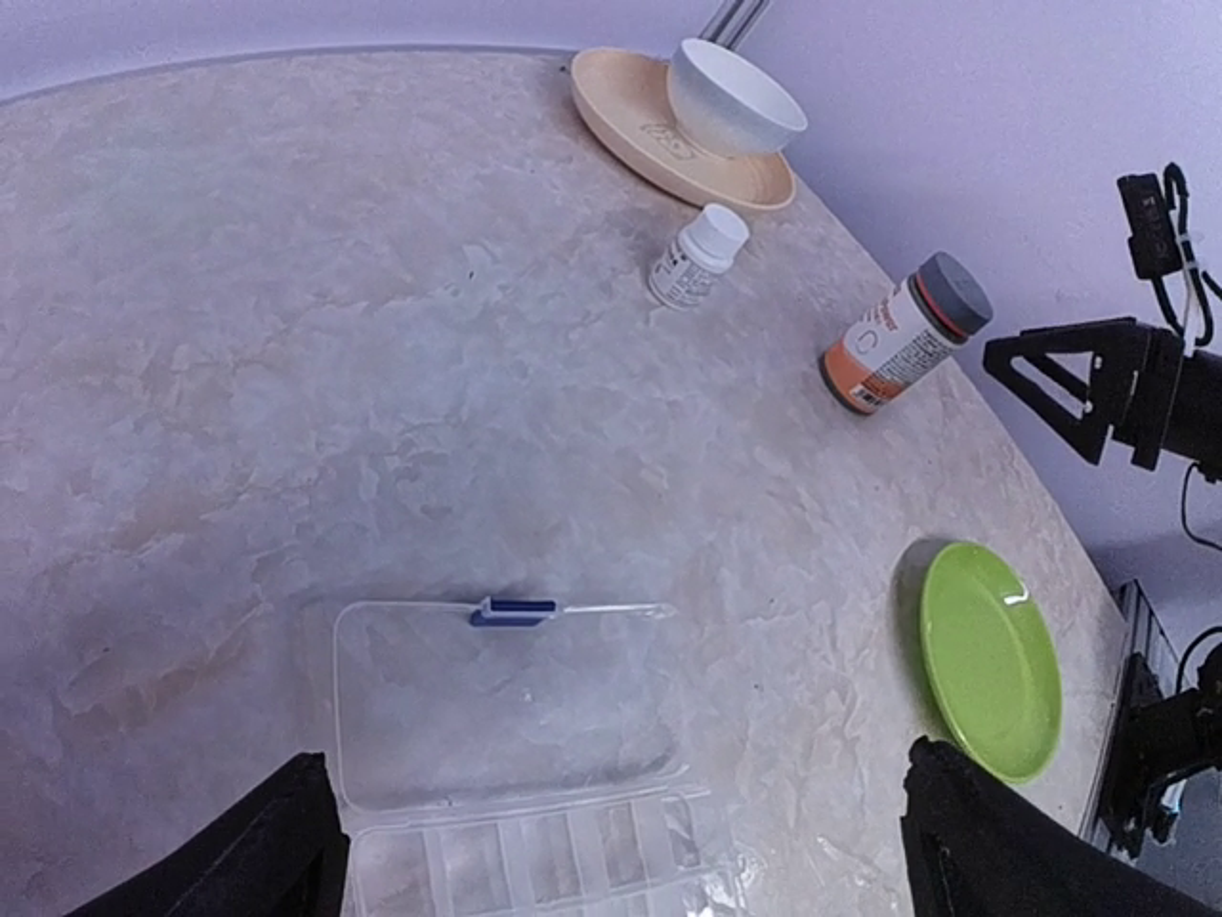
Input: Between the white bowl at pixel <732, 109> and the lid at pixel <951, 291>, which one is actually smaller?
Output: the lid
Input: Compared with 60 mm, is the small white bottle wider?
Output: no
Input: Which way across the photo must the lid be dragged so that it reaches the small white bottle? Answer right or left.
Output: left
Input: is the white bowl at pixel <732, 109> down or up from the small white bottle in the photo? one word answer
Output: up
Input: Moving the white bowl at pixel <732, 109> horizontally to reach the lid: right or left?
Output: right
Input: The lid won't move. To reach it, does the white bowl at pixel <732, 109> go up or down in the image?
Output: down
